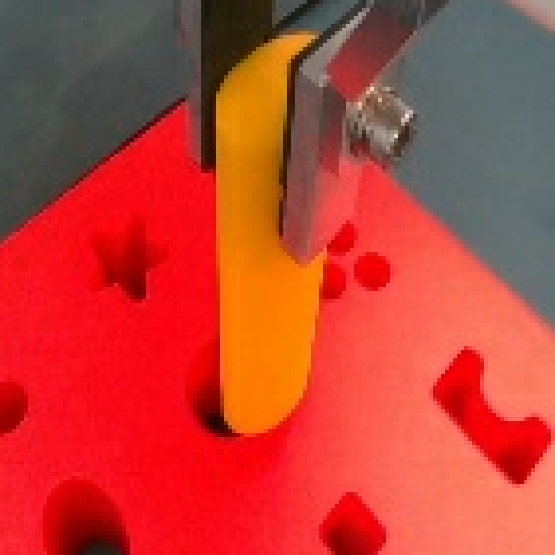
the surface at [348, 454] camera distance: 9 in
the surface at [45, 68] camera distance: 13 in
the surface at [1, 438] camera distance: 9 in
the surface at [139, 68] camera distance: 14 in
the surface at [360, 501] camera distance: 9 in
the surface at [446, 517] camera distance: 9 in
